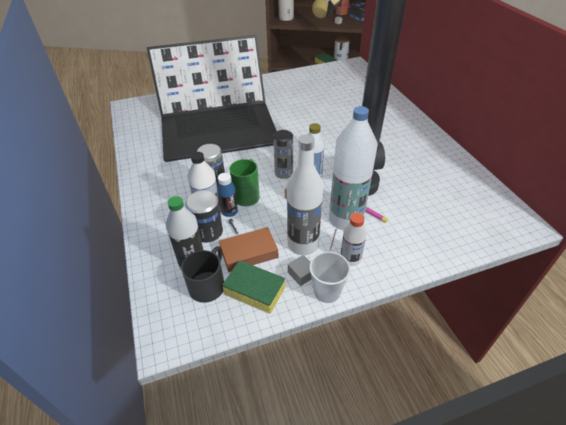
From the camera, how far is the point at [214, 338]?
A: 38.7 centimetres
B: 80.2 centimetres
B
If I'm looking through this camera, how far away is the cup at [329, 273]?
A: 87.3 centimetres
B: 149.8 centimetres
A
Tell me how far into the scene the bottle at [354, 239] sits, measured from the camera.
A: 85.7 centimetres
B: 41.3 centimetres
A
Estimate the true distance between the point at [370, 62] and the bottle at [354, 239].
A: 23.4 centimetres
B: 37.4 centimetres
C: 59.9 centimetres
B
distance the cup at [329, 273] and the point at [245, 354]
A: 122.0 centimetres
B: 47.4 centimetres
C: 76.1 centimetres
C
